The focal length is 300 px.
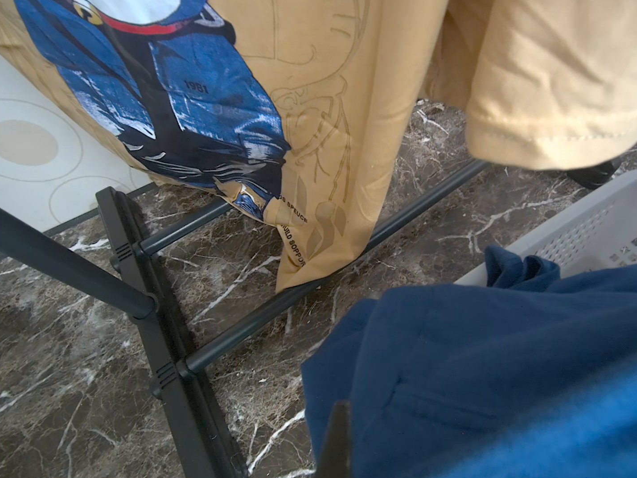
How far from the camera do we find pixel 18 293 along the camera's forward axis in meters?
0.426

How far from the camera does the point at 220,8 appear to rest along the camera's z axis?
0.550ft

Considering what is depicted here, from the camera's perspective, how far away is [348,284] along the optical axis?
0.362m

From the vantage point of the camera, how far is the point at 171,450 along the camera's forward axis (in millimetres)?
307

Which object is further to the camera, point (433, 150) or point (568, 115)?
point (433, 150)

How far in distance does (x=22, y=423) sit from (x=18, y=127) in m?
0.308

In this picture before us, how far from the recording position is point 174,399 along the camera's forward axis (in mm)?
292

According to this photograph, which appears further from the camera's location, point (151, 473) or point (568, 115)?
point (151, 473)

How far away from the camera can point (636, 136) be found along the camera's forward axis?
3.91 inches

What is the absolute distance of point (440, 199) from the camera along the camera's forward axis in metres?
0.370

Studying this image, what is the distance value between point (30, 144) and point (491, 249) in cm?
53.8

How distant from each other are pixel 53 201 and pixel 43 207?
0.014 metres

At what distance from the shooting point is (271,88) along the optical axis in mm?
200

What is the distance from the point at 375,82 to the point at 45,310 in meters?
0.468

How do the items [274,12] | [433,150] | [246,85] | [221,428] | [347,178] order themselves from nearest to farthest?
[274,12] → [246,85] → [347,178] → [221,428] → [433,150]

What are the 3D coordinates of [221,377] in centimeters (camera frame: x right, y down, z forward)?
(-10.1, 13.9, 33.3)

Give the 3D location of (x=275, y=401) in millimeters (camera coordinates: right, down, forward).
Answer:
(-42, 156, 312)

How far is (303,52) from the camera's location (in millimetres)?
174

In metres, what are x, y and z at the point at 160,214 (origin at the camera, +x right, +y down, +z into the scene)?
(-0.220, -0.032, 0.458)

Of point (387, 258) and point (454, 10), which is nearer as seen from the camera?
point (454, 10)

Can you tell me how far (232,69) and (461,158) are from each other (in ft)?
1.170

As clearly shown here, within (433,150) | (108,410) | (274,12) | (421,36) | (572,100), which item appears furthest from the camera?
(433,150)

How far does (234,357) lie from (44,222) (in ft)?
1.199
